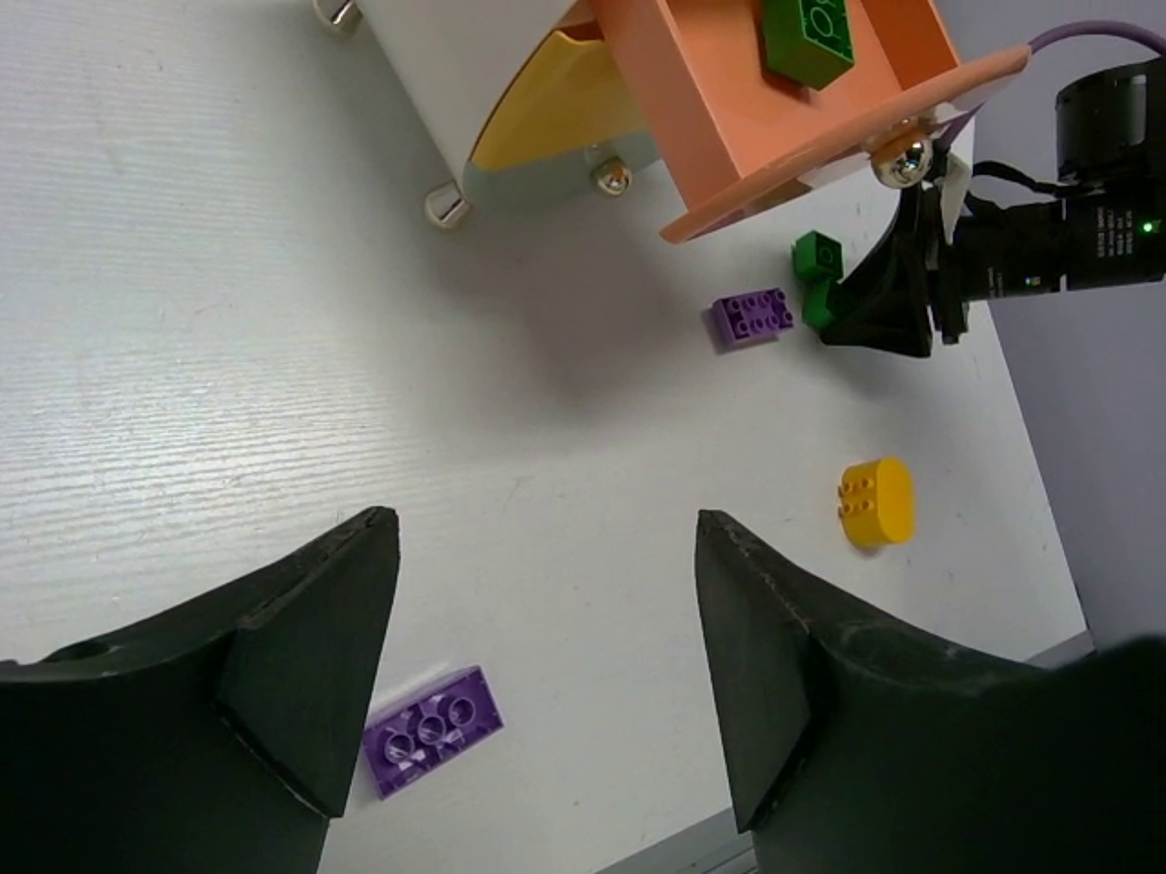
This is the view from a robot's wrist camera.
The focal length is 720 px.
[request] If you crop this photo from the top edge downward, is the purple lego located at <414, 736> the last of the two to be cut away, compared with the green brick located at <808, 31>?
[reply] yes
[request] When shrinking the frame from the right edge only, which survives the crop longest, the purple lego located at <414, 736> or the green brick located at <808, 31>?
[reply] the purple lego
[request] Tracing a straight line with your finger from the purple lego located at <414, 736> toward the green brick located at <808, 31>, do you move right or left?
[reply] right
[request] If paint floods the photo upward from the bottom, does the purple lego located at <414, 736> stay clear of it longer than the green brick located at <808, 31>?
[reply] no
